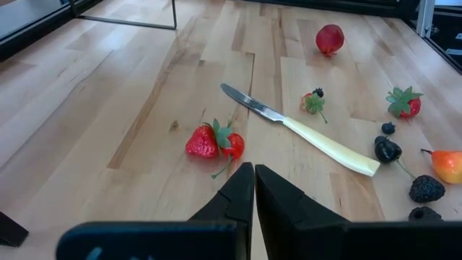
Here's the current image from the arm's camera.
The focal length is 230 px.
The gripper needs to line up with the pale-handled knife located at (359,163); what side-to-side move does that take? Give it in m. 0.117 m to the right
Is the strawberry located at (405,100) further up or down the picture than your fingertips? up
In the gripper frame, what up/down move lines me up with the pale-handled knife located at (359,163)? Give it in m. 0.054 m down
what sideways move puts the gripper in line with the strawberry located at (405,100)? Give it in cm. 21.1 cm to the right
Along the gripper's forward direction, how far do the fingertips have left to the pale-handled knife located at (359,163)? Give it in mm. 113 mm
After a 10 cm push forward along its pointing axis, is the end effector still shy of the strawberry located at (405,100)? yes
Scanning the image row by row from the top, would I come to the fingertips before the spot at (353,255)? yes
